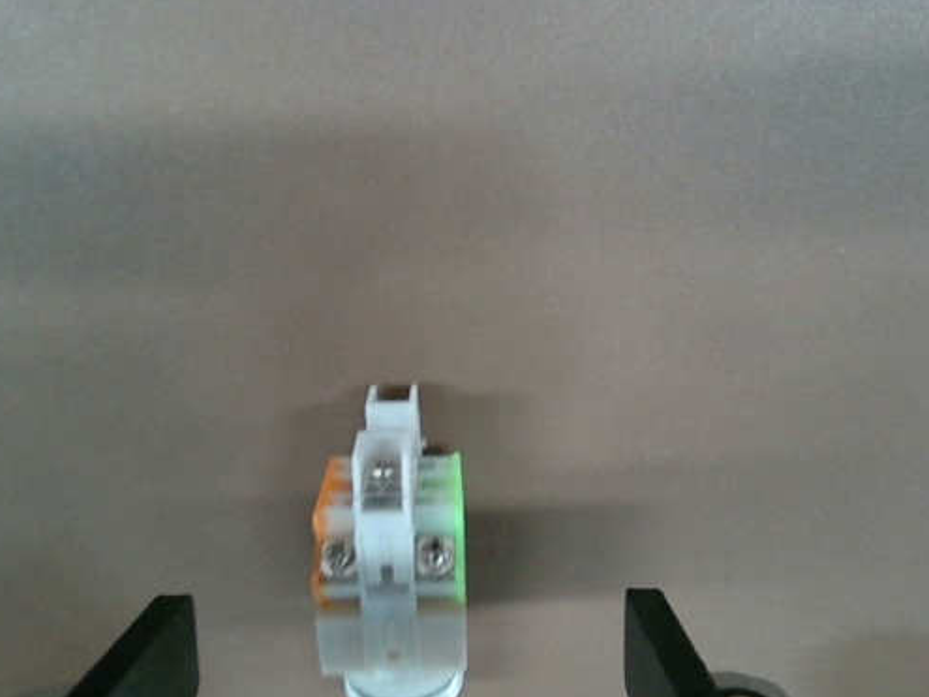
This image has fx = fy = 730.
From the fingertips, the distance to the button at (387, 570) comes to 3.1 cm.
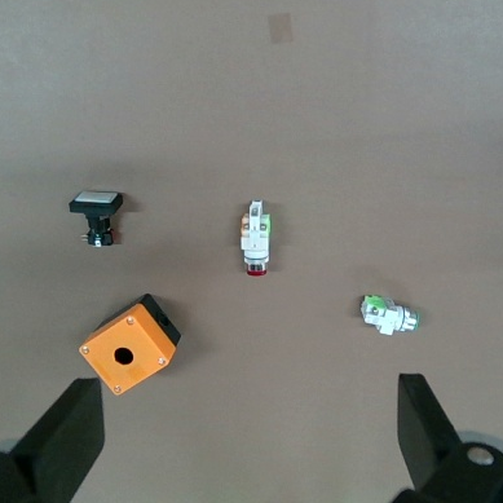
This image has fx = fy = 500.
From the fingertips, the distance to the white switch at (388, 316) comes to 42.7 cm.
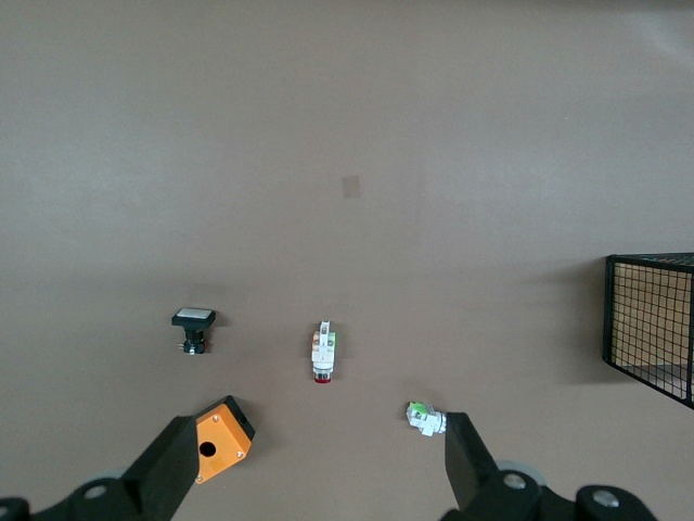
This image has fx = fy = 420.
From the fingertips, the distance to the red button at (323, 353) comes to 40.6 cm.
